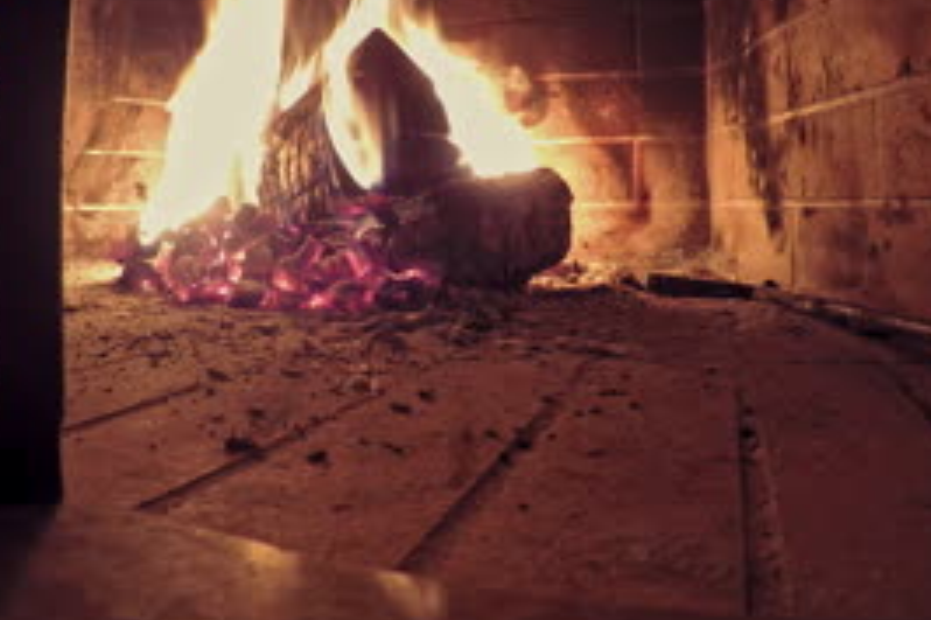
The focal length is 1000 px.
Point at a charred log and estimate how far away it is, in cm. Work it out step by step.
Pixel: (488, 229)
Opposite edges: (390, 239), (568, 218)
Size in pixels = √((568 - 390)² + (239 - 218)²) = 179 px
Physical size ≈ 14.0 cm
Depth = focal length · physical size / size in pixels = 1000 · 14.0 / 179 = 78.2 cm
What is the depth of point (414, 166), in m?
0.825
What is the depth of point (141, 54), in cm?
110.9
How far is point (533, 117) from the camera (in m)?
1.013
